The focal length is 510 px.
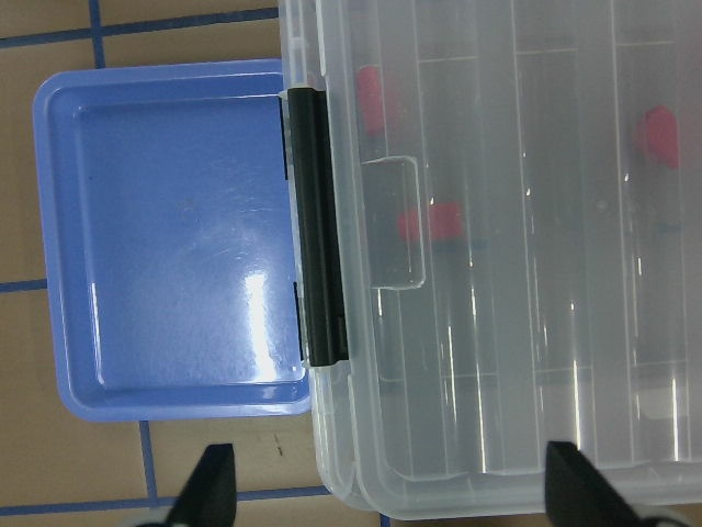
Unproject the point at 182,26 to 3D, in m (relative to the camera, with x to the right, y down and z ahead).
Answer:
(-0.169, -0.231, 0.496)

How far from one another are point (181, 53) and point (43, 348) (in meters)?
0.330

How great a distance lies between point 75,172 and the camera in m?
0.503

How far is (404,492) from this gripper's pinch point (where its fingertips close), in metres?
0.207

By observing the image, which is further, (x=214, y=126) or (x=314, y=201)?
(x=214, y=126)

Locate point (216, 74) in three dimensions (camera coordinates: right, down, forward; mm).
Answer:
(-129, -176, 472)

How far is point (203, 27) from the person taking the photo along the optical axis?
494mm

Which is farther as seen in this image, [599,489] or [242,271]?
[242,271]

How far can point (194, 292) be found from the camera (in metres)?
0.509

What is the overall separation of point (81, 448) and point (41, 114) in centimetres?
33.8

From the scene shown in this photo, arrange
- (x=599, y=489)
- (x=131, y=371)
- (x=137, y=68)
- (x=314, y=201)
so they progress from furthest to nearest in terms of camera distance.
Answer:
(x=131, y=371) > (x=137, y=68) > (x=314, y=201) > (x=599, y=489)

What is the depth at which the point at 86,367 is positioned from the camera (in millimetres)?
509

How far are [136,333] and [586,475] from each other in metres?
0.480

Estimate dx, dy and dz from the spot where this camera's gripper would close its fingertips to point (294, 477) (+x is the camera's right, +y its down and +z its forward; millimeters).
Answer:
(-74, 161, 359)

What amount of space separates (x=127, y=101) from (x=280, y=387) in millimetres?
319

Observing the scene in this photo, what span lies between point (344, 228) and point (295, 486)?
320mm

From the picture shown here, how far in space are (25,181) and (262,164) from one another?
242 millimetres

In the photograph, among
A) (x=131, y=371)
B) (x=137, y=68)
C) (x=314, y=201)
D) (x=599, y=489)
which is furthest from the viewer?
(x=131, y=371)

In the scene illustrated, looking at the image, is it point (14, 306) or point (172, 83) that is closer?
point (172, 83)

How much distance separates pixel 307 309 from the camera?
0.332m

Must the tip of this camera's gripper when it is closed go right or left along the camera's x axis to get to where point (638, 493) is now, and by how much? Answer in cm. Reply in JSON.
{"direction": "right", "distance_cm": 17.2}

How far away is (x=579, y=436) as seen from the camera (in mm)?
356

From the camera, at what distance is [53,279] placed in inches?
19.32

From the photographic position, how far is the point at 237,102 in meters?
0.495

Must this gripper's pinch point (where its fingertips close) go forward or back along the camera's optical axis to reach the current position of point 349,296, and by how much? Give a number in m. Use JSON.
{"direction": "forward", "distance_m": 0.174}

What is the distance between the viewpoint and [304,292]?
33.2 centimetres

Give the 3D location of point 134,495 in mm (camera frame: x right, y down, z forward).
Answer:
(-231, 243, 528)
